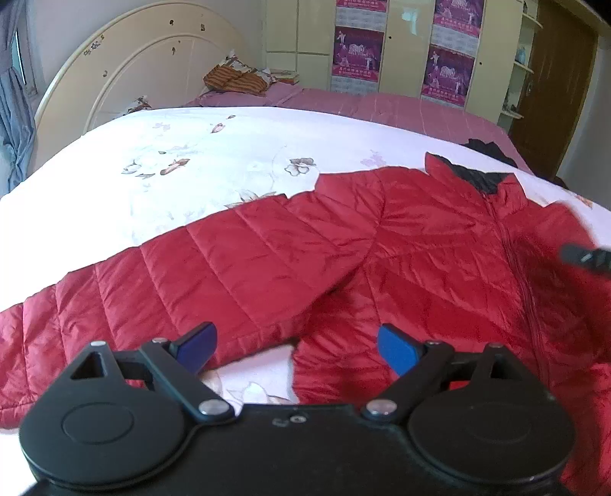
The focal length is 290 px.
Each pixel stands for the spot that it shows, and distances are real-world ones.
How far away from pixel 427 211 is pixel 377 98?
4.810ft

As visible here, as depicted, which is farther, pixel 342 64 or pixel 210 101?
pixel 342 64

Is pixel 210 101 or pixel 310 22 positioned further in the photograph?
pixel 310 22

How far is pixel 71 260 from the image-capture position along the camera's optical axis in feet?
0.79

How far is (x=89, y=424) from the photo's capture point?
1.72 inches

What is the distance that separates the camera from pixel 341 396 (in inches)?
6.28

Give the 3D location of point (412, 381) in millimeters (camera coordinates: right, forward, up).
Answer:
(32, 72, -35)

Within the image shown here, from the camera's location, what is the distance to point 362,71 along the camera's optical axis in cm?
182.2

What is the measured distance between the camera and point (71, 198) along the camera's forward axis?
318mm

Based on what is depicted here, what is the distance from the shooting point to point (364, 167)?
378mm

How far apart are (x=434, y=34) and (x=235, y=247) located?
2.27 meters

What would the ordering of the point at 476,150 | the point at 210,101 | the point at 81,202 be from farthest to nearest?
1. the point at 210,101
2. the point at 476,150
3. the point at 81,202

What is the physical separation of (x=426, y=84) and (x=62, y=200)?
232.5 cm

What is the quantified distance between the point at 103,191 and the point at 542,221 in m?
0.63

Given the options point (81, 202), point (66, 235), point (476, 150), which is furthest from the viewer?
point (476, 150)

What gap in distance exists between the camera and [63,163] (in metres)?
0.40

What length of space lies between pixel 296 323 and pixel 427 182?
24.6cm

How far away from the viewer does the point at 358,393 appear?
0.16 meters

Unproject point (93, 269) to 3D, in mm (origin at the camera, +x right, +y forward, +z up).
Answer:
(-199, 223, -10)

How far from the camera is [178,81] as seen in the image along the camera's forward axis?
1109mm

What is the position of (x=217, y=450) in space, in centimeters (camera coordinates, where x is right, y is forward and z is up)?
(-1.7, 4.7, -3.9)

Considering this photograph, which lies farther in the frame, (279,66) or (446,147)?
(279,66)

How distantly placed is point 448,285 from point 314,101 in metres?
1.51
